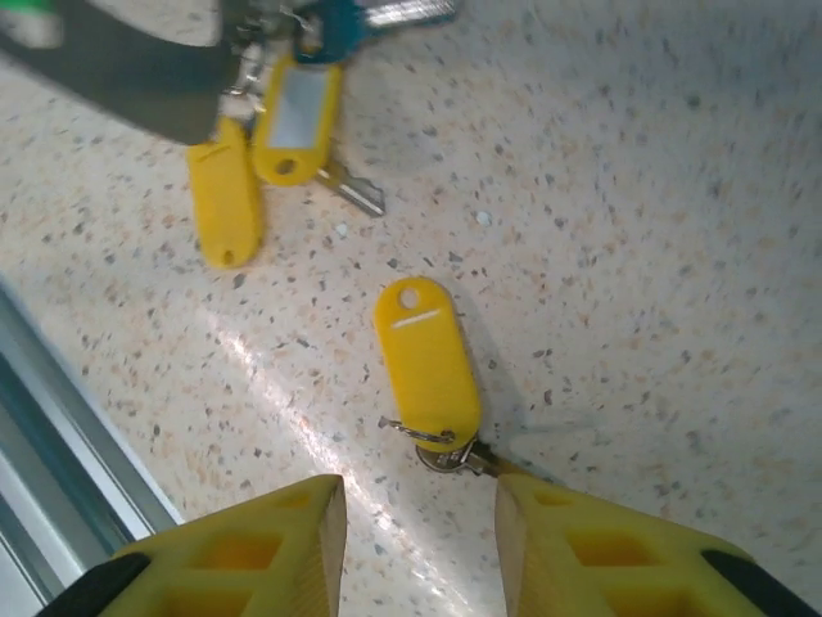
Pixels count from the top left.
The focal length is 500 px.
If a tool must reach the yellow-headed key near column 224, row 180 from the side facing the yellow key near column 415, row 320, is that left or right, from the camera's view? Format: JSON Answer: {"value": "right"}
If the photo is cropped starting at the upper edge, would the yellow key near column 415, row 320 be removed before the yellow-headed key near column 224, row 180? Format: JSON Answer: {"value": "no"}
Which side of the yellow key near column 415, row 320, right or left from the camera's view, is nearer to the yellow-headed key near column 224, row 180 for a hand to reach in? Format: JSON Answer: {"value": "left"}
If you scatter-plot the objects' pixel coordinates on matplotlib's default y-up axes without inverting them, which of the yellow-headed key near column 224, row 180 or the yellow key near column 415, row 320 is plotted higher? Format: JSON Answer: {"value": "the yellow key"}
